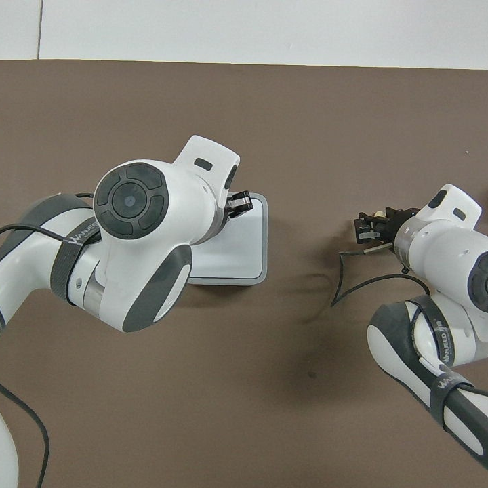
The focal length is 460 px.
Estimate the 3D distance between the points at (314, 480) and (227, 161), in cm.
60.4
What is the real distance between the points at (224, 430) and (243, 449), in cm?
4.6
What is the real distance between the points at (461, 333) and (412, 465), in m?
0.380
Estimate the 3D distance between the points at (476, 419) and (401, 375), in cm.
11.9
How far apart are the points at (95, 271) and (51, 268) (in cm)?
5.0
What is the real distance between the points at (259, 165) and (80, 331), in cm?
46.0
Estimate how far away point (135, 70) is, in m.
0.929
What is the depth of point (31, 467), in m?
0.816
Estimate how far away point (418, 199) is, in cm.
89.4
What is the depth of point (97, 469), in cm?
82.0
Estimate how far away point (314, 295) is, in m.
0.869
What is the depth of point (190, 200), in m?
0.447
